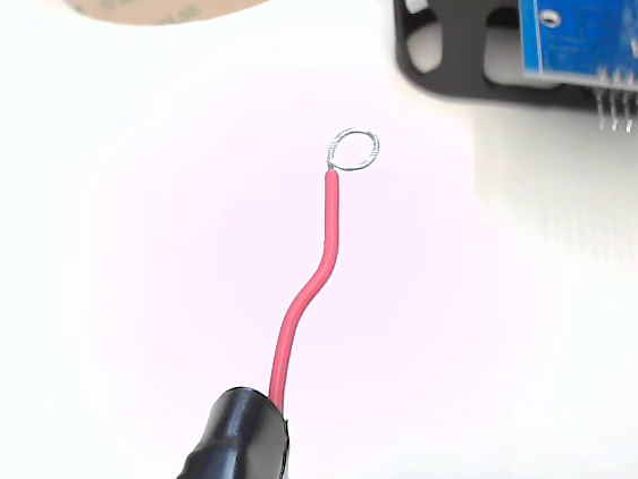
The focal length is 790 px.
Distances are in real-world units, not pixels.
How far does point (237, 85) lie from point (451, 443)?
0.207 meters

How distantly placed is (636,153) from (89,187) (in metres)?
0.260

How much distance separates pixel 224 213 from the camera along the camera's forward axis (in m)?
0.345

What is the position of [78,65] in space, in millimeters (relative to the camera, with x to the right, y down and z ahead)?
(-136, -99, 412)

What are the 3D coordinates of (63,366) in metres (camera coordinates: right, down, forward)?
(-0.110, 0.054, 0.314)

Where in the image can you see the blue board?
(601,25)

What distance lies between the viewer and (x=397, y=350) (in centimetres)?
30.1

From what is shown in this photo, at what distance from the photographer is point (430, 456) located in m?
0.277

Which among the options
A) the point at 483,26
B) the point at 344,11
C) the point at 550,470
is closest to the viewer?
the point at 550,470

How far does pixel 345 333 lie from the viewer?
30.8 centimetres

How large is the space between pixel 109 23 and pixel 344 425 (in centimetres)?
27.6

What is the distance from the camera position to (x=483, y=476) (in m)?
0.270

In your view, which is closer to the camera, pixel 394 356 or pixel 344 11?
pixel 394 356

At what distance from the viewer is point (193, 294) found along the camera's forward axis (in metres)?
0.325

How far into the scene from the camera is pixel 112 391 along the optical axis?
1.003ft

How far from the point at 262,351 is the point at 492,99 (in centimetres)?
16.0

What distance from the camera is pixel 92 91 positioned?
399 mm

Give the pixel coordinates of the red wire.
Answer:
(315, 277)

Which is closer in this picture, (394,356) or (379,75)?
(394,356)
